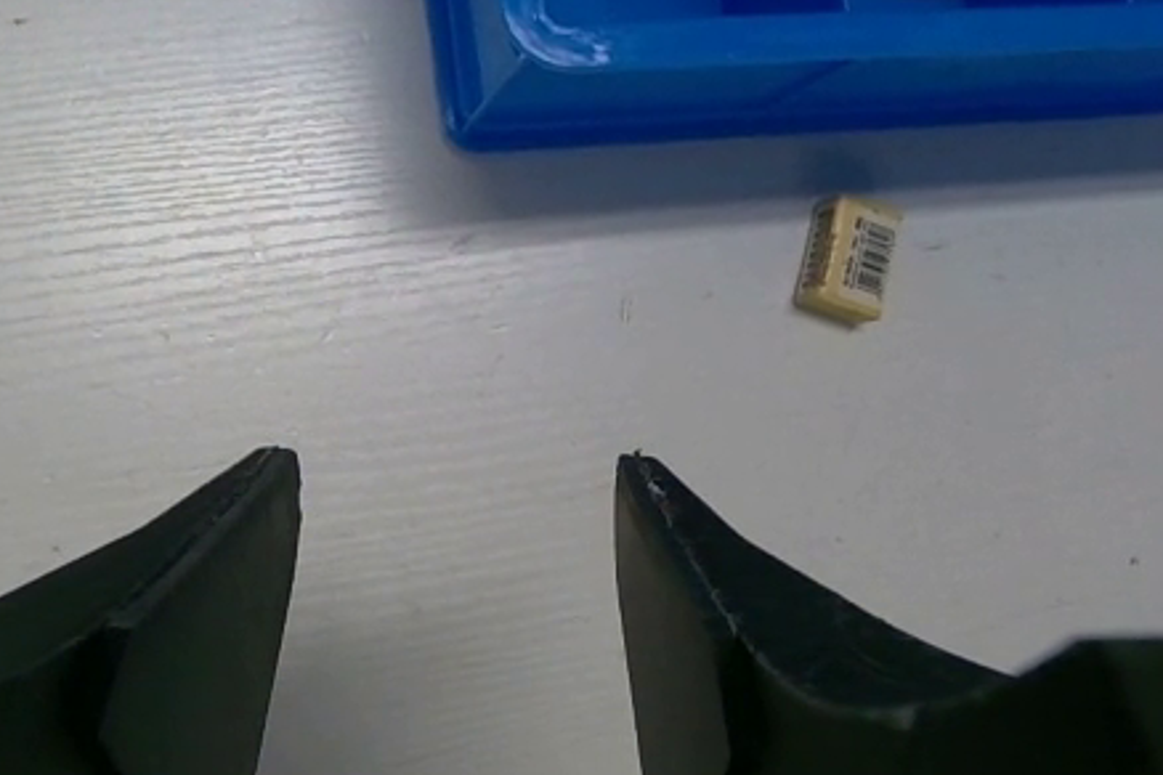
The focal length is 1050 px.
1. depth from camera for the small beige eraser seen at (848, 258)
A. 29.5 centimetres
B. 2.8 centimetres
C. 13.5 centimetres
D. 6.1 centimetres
A
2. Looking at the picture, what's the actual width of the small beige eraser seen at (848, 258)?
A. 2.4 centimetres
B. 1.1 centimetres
A
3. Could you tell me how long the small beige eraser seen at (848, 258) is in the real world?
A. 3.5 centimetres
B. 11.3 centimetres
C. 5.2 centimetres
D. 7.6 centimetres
A
